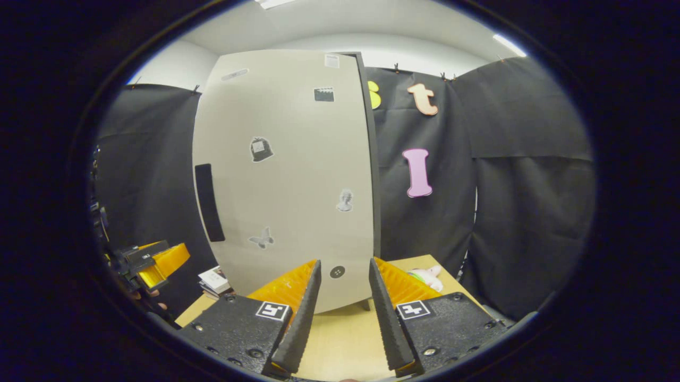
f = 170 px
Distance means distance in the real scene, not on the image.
How long would a straight line from the spot at (360, 87) to the spot at (393, 162) be?
Answer:
24.0 in
distance from camera to the spot at (324, 242)?
Answer:
14.1 in
What depth does the camera see the spot at (360, 87) at?
Answer:
13.4 in
Work out how far the spot at (393, 162) is from the camera's viewpoint.
Answer:
35.1 in
I need to know which is nearer the camera, the spot at (442, 218) or the spot at (451, 291).
Answer:
The spot at (451, 291)
Find the depth of the spot at (325, 165).
Answer:
13.2 in
How far are the spot at (451, 291) and the spot at (442, 218) from each other?
Answer:
21.7 in
